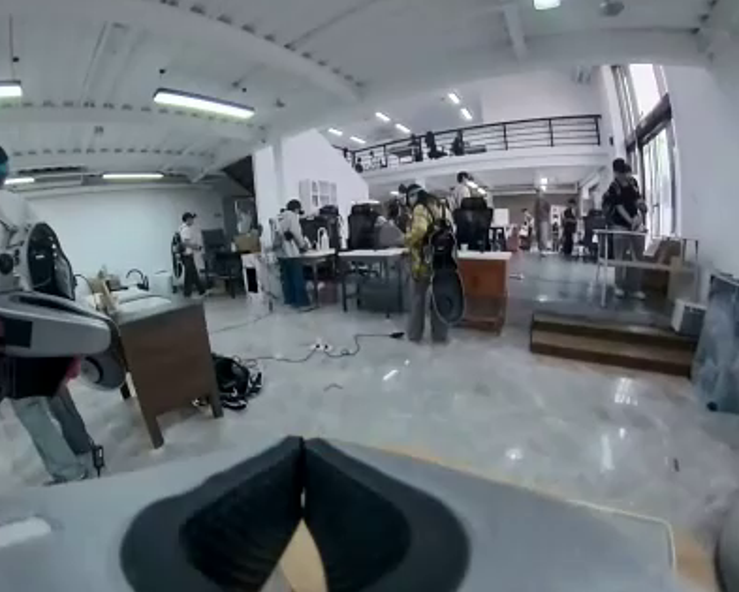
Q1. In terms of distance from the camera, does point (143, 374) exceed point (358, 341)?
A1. no

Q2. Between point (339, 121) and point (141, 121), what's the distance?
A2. about 8.6 ft

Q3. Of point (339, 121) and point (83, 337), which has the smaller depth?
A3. point (83, 337)

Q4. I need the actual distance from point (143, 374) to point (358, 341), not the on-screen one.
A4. about 6.7 ft

